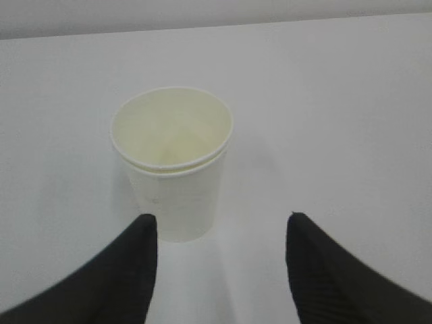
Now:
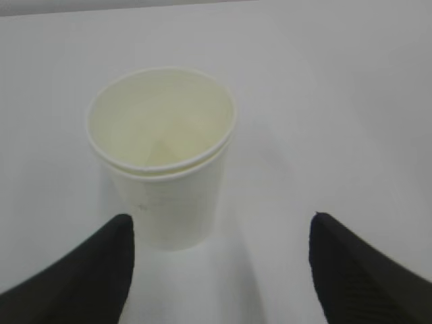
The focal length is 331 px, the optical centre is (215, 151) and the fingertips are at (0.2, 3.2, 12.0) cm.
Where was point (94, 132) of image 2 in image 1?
[116, 137]
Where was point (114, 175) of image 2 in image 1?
[131, 172]
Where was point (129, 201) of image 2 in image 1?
[143, 195]
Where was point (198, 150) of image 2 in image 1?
[200, 155]
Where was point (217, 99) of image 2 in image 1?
[217, 111]
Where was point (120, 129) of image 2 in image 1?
[135, 135]
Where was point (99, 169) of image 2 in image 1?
[113, 167]
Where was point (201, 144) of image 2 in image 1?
[203, 150]
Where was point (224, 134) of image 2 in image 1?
[223, 139]
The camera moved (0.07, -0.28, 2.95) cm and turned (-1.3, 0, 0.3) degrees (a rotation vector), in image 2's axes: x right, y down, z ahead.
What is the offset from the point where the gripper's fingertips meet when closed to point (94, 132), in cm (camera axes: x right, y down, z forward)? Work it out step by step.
Same point in image 1: (116, 137)
Lens distortion: small
With the camera's turn undone = (116, 137) rotated by (1.3, 0, -0.3) degrees = (116, 130)
Disparity in x = 116 - 94 = 22 px
Pixels from centre = 116 - 215 = -99 px
Depth = (focal length * move right - pixels from centre * move ahead) / disparity = (331 * 0.07 - (-99) * 2.95) / 22 = (23.17 - (-292.05)) / 22 = 315.22 / 22 = 14.3 cm
Right of the camera = (x - centre x) * depth / focal length = (94 - 215) * 14.3 / 331 = -5.2 cm
Down from the camera = (y - centre y) * depth / focal length = (132 - 151) * 14.3 / 331 = -0.8 cm
Offset = (right, down, depth) - fingertips = (-5.2, -0.8, 14.3) - (0.2, 3.2, 12.0) = (-5.4, -4.0, 2.3) cm
Between the fingers? no
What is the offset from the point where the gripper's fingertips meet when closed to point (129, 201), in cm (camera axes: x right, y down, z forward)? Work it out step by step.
Same point in image 1: (143, 195)
Lens distortion: small
With the camera's turn undone = (143, 195) rotated by (1.3, 0, -0.3) degrees = (143, 188)
Disparity in x = 143 - 129 = 14 px
Pixels from centre = 143 - 215 = -72 px
Depth = (focal length * move right - pixels from centre * move ahead) / disparity = (331 * 0.07 - (-72) * 2.95) / 14 = (23.17 - (-212.4)) / 14 = 235.57 / 14 = 16.8 cm
Right of the camera = (x - centre x) * depth / focal length = (129 - 215) * 16.8 / 331 = -4.4 cm
Down from the camera = (y - centre y) * depth / focal length = (201 - 151) * 16.8 / 331 = 2.5 cm
Offset = (right, down, depth) - fingertips = (-4.4, 2.5, 16.8) - (0.2, 3.2, 12.0) = (-4.6, -0.7, 4.8) cm
Between the fingers? no
